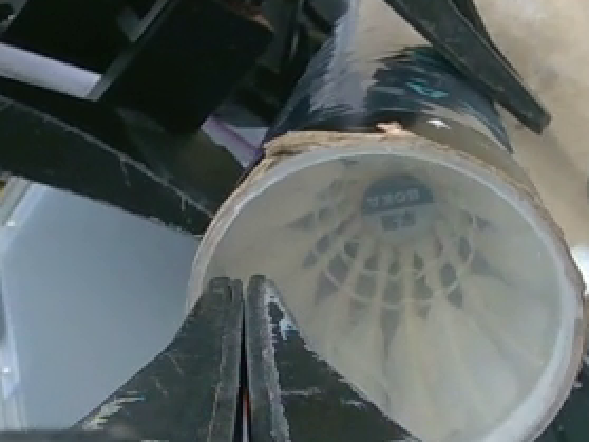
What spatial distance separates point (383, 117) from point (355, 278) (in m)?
0.045

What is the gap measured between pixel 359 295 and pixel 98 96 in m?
0.093

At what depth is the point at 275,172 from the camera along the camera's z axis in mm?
135

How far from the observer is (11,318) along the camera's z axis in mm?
855

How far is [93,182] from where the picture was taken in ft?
0.679

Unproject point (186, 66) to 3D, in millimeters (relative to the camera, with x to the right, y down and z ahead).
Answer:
(-31, -44, 235)

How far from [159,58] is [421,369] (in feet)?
0.363

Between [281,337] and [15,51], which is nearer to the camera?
[281,337]

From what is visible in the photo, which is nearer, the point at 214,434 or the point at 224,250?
the point at 214,434

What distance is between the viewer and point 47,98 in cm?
19.9

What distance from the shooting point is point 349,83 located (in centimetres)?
18.0

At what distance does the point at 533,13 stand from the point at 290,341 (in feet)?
1.294

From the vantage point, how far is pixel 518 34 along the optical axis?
1.519ft

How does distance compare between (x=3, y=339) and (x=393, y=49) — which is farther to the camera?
(x=3, y=339)

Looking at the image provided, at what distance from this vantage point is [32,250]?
860 mm

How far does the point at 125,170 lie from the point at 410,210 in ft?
0.236

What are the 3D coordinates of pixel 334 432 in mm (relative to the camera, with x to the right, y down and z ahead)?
(4, 20, 82)

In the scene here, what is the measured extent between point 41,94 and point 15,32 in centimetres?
1.7

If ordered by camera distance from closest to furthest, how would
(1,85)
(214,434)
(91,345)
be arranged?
(214,434) → (1,85) → (91,345)

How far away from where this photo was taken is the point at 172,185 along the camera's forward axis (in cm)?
21.1

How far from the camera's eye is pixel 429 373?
0.172 m

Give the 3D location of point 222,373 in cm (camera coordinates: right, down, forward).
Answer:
(-0.9, 1.8, 9.8)

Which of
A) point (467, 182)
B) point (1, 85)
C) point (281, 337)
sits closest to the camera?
point (281, 337)
